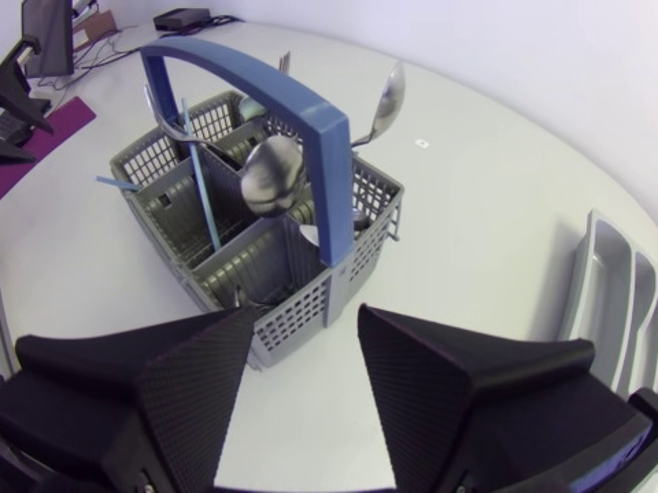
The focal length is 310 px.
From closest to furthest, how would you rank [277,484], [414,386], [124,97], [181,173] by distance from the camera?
[414,386] < [277,484] < [181,173] < [124,97]

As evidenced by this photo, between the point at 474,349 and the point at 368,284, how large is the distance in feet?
0.78

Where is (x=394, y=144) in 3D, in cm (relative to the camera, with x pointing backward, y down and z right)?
(-42.1, -14.4, 9.4)

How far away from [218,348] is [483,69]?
672mm

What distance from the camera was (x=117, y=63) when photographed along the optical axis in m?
0.67

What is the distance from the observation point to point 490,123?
18.47 inches

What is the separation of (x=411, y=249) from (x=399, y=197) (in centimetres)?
12.5

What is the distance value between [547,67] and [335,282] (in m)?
0.58

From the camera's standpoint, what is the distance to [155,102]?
0.23 meters

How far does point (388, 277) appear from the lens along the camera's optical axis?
30.8 centimetres

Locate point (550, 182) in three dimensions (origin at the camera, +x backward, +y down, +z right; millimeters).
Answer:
(-396, -95, 353)

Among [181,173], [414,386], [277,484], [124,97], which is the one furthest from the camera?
[124,97]

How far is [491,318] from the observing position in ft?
0.93

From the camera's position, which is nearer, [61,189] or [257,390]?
[257,390]

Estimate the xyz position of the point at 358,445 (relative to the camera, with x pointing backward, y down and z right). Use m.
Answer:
(-0.220, 0.166, 0.027)

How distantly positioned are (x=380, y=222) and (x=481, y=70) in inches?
20.96

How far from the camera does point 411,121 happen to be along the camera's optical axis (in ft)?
1.50

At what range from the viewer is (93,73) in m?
0.66

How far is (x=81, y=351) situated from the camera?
0.05 meters

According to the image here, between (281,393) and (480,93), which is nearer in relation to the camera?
(281,393)

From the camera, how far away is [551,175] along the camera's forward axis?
0.41 m

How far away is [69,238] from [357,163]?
0.40 meters

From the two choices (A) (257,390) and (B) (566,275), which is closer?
(A) (257,390)
